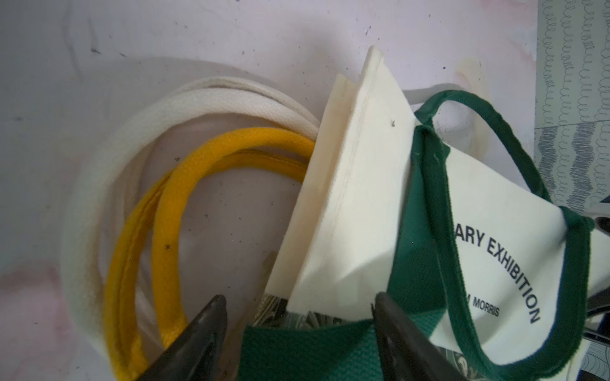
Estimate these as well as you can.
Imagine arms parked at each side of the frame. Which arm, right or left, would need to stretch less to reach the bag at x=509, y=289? right
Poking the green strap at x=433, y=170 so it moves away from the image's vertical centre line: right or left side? left
